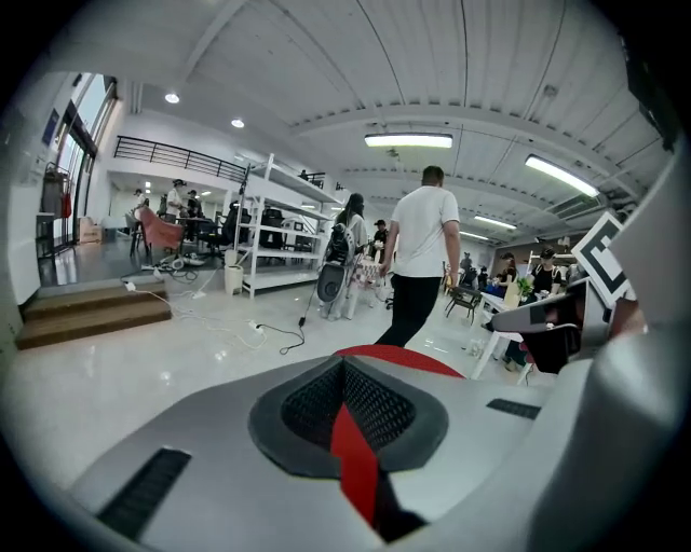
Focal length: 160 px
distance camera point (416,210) About 109.8 centimeters
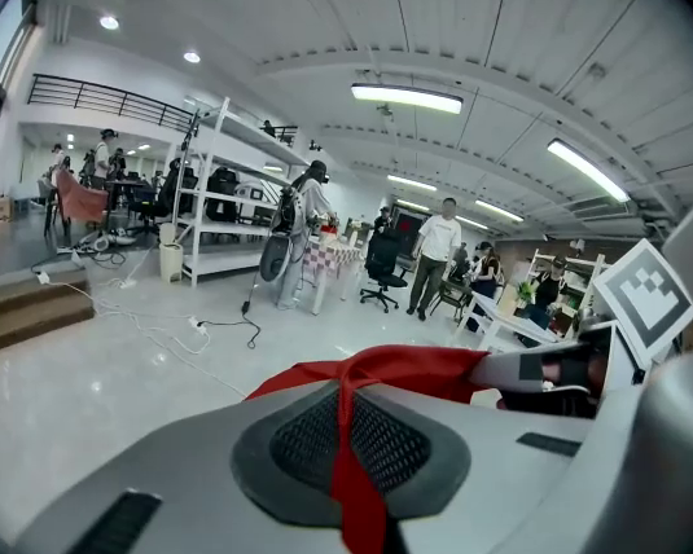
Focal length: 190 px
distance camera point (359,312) About 247.2 centimeters
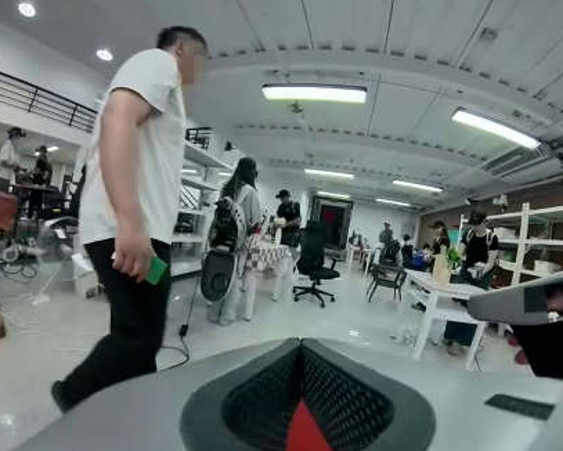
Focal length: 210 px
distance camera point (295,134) About 372.9 centimeters
